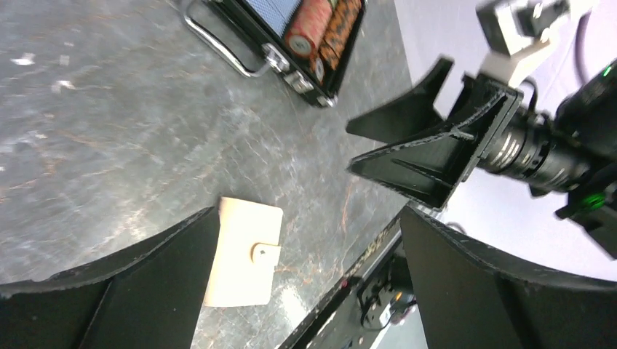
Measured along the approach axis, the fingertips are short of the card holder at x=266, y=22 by 24.4 cm.
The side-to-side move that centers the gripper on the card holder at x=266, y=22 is 4.5 cm to the left.
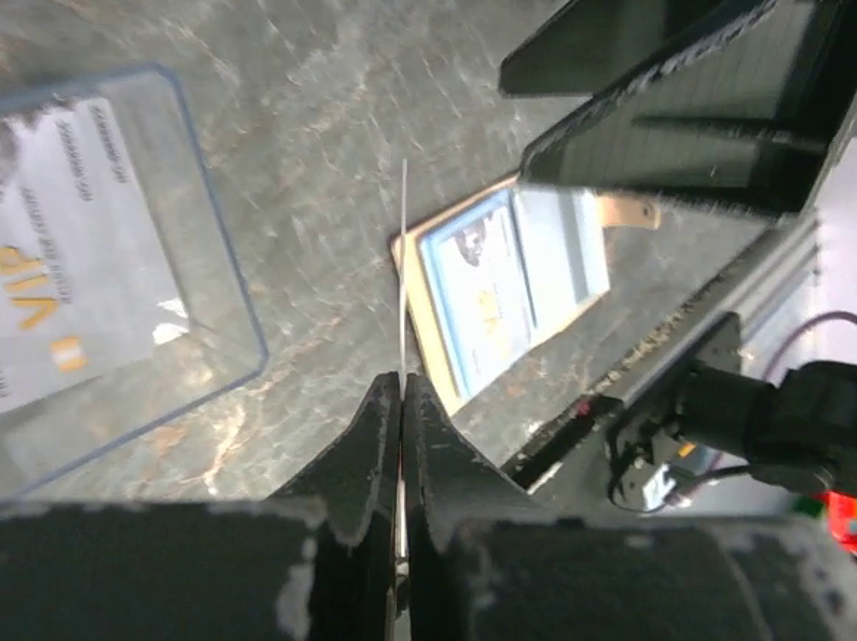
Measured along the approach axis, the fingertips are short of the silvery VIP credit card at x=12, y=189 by 7.7 cm.
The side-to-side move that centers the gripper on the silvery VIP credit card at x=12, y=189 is 12.4 cm to the left.
